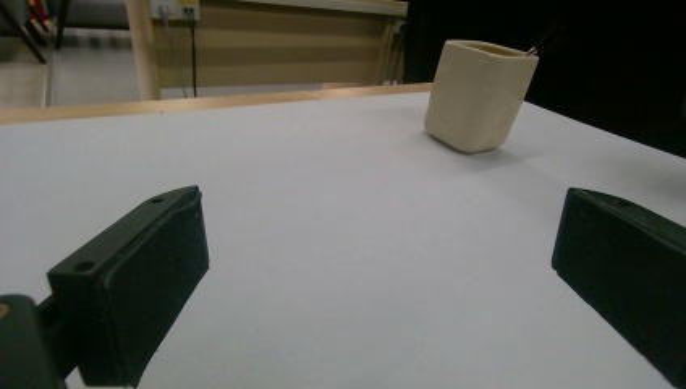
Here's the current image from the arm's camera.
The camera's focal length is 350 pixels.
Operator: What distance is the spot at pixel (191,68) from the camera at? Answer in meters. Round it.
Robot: Looks like 1.44 meters.
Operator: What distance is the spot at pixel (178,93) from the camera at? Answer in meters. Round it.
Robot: Looks like 1.49 meters.
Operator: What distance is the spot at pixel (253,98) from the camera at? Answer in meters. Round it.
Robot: Looks like 0.51 meters.
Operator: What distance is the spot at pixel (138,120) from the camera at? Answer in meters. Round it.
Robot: Looks like 0.35 meters.
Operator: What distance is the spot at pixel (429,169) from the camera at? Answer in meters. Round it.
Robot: Looks like 0.35 meters.
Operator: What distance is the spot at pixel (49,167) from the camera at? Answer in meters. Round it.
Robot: Looks like 0.26 meters.
